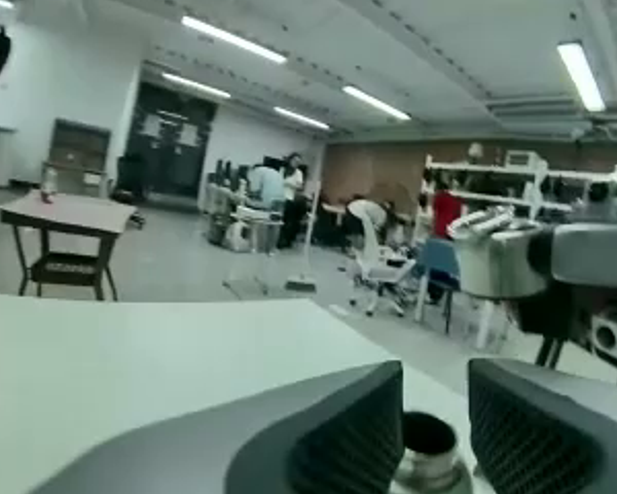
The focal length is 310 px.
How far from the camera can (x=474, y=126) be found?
4.194 metres

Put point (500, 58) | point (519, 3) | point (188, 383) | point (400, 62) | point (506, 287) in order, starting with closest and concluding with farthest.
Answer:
point (506, 287) → point (188, 383) → point (519, 3) → point (500, 58) → point (400, 62)

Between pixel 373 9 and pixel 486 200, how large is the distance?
2.885 metres

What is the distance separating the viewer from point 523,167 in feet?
10.790

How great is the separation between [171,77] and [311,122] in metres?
2.718

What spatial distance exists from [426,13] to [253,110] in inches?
159.98

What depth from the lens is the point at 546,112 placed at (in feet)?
9.590

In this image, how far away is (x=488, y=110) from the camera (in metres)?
3.495

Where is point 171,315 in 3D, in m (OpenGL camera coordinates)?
(-0.219, -0.109, -0.517)

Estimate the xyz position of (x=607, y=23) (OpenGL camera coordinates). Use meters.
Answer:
(1.987, 1.629, -1.158)

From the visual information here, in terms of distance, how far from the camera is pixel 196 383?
36.7 centimetres

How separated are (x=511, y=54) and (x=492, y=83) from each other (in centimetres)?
76.0

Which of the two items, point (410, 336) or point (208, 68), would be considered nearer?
point (410, 336)

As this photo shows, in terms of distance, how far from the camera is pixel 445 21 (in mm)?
2318

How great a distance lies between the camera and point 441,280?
2620mm

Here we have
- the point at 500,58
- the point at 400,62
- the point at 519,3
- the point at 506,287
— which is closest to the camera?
the point at 506,287

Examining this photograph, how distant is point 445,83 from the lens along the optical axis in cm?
354.4

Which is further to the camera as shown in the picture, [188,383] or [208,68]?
[208,68]

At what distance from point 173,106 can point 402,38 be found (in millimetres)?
4666

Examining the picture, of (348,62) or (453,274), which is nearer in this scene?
(453,274)

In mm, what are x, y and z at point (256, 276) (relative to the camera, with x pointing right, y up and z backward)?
(-575, -325, -3592)

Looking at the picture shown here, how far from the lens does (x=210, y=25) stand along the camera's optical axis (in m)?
3.084

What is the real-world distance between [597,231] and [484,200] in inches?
173.84
